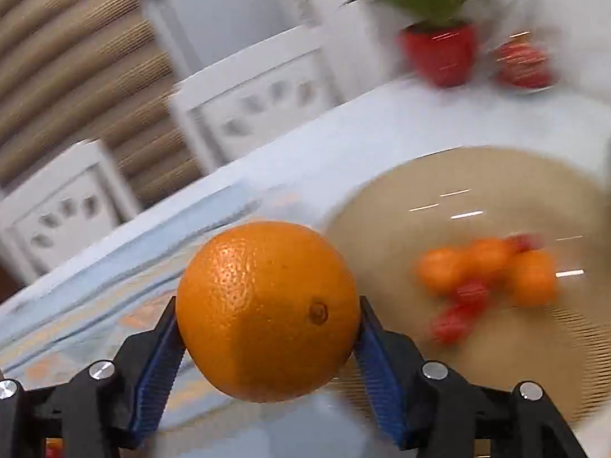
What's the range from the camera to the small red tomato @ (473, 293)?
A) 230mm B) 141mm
A
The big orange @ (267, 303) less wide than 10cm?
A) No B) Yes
B
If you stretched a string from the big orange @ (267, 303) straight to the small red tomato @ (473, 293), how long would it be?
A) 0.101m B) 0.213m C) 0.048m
B
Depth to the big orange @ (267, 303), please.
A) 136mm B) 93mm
B
